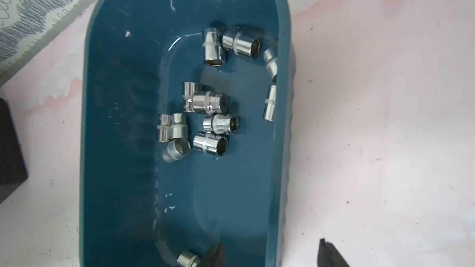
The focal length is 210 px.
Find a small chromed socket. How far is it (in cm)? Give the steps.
Location: (211, 143)
Edges: (194, 138), (226, 147)
Span in pixels = sqrt((226 - 194)**2 + (147 - 138)**2) = 33 px
Real span ~ 3.1 cm
Depth = focal length * real span / span in pixels = 210 * 3.1 / 33 = 19.7 cm
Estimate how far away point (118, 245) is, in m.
0.19
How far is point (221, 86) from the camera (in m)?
0.19
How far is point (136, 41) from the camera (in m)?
0.18
